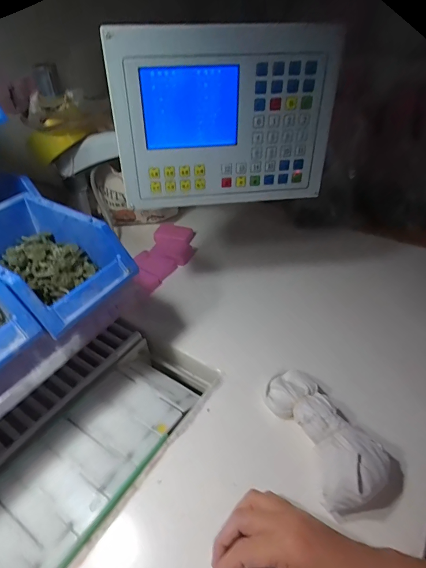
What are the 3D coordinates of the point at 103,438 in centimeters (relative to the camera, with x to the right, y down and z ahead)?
(-12.2, 17.3, 40.7)

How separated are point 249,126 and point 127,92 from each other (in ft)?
0.458

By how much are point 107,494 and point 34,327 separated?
0.182 m

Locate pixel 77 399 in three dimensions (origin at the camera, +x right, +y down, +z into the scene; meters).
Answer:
(-0.165, 0.140, 0.444)

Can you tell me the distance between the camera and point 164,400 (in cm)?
44.6

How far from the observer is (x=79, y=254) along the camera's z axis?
43.8cm

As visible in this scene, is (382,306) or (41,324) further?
(382,306)

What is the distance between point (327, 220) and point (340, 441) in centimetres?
48.3

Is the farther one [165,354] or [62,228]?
[165,354]

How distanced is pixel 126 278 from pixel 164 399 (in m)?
0.156

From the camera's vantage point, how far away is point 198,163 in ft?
1.449

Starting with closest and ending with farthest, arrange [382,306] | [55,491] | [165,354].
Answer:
[55,491] < [165,354] < [382,306]

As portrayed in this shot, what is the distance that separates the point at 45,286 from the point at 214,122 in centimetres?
26.4

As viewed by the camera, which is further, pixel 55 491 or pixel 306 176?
pixel 306 176

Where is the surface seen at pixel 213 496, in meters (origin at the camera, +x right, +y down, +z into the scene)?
(0.000, 0.214, 0.370)

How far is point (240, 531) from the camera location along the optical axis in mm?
312

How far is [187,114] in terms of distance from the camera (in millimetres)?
412

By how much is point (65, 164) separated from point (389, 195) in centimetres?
63.0

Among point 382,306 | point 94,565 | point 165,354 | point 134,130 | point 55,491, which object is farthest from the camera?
point 382,306

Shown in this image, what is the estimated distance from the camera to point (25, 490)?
36.8 cm

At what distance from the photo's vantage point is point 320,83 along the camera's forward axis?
1.366ft

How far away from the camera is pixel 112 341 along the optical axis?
1.730 feet

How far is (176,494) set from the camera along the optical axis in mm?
372
